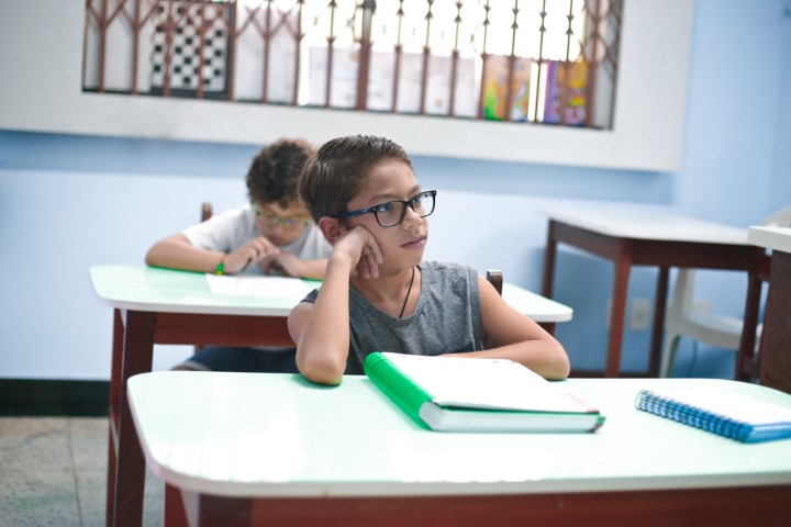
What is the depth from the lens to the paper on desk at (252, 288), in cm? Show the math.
Edges: (207, 282), (312, 289)
Real size parallel to the image plane: about 22.8 cm
Apparent size = sqrt((312 - 207)^2 + (289 - 282)^2) = 105 px
Focal length: about 1780 px
Depth = focal length * real size / apparent size = 1780 * 22.8 / 105 = 386.5 cm
